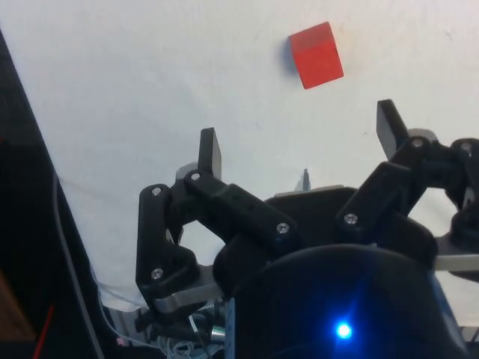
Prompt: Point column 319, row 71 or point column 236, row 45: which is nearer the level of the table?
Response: Point column 236, row 45.

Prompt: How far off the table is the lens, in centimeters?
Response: 53.7 centimeters.

